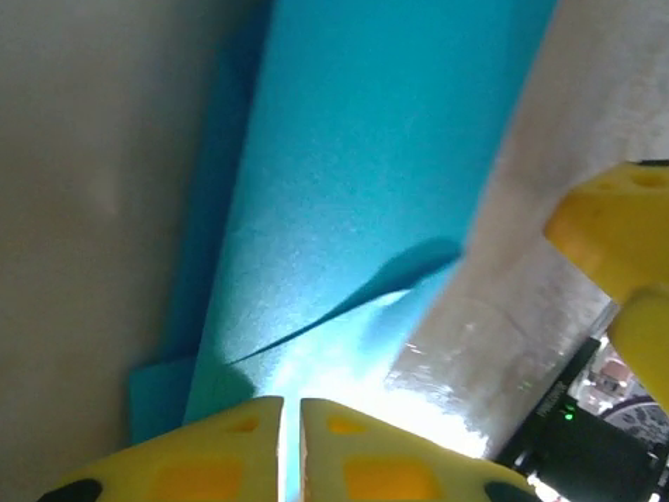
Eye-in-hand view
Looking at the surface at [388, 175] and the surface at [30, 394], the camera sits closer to the surface at [30, 394].
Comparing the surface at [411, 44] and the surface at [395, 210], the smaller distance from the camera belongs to the surface at [411, 44].
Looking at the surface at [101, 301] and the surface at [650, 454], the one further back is the surface at [650, 454].
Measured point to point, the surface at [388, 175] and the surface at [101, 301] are 2.5 inches apart.
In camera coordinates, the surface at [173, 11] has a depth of 2.5 inches.
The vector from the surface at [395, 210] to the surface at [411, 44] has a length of 1.4 inches.
